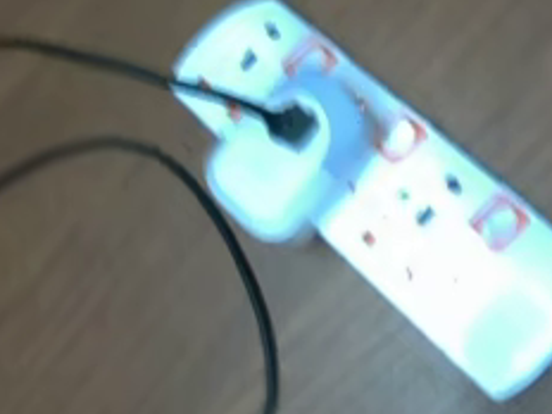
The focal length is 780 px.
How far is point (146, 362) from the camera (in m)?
0.378
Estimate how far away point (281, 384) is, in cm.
35.1
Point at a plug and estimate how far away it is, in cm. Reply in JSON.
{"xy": [286, 160], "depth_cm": 30.5}
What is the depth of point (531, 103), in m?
0.333
